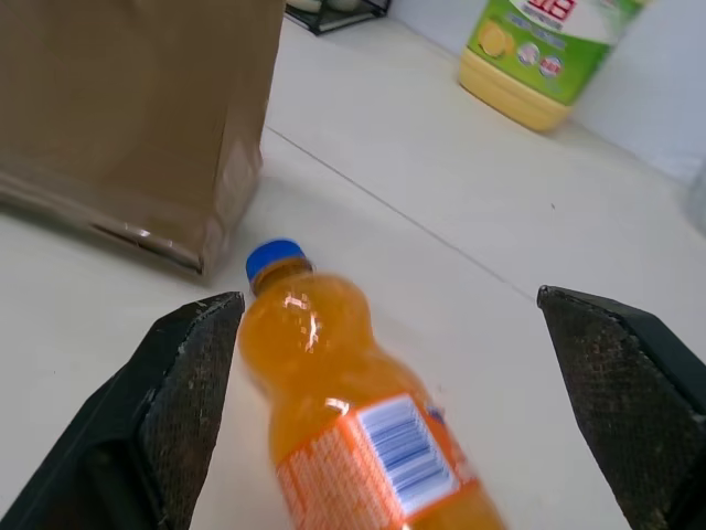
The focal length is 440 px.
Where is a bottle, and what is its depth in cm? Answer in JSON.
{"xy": [366, 455], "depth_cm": 13.2}
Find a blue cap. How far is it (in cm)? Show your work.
Position in the image: (273, 251)
Opposite edges: (246, 267), (298, 245)
Apparent span = √((298 − 246)² + (267 − 245)²) = 56 px
True span ≈ 2.6 cm
Distance = focal length × true span / apparent span = 440 × 2.6 / 56 = 20.4 cm
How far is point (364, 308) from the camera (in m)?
0.185
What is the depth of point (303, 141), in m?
0.328
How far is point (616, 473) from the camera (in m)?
0.073
